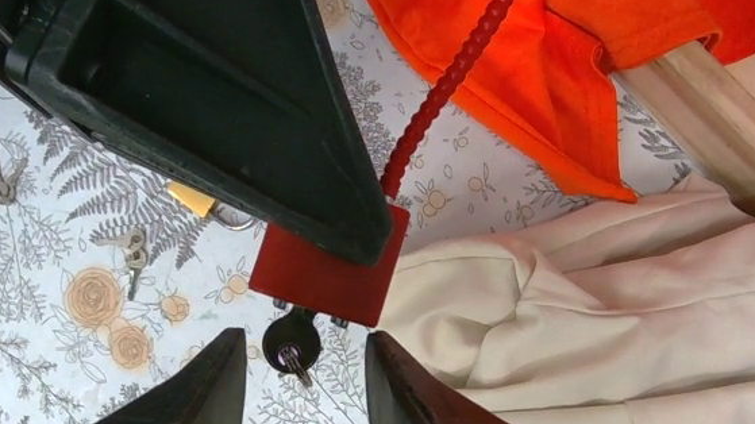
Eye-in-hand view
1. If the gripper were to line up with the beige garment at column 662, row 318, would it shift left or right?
right
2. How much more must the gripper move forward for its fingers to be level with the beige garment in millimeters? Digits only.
64
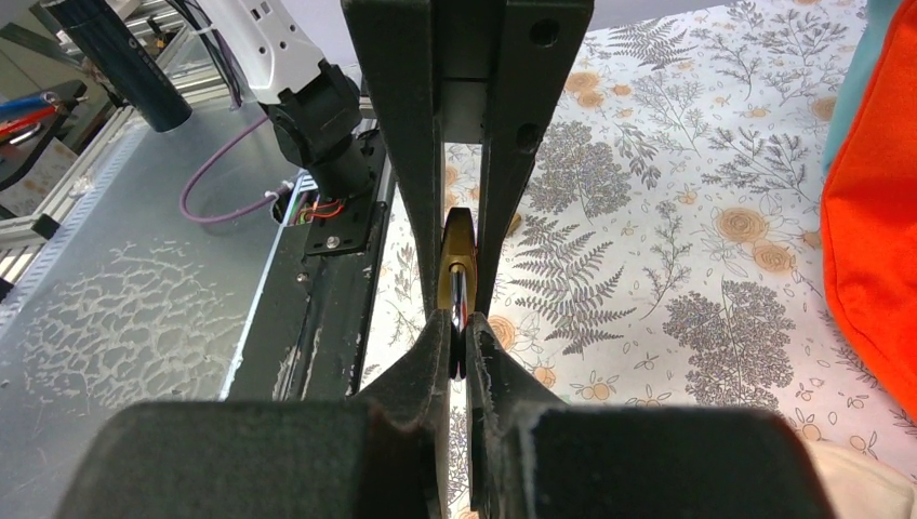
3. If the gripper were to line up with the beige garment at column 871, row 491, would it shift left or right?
right
